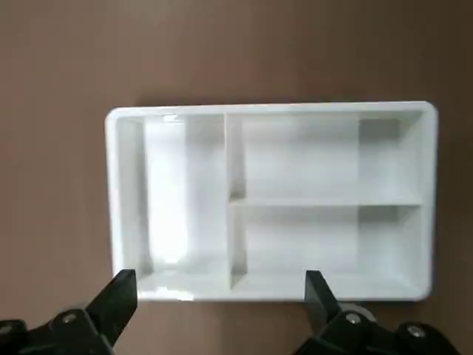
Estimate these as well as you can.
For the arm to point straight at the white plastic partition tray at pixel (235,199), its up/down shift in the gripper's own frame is 2.5 cm up.
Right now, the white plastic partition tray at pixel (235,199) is 9.1 cm from the gripper tips.
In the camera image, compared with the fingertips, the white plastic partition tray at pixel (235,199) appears higher.
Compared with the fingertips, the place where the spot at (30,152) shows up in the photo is higher.
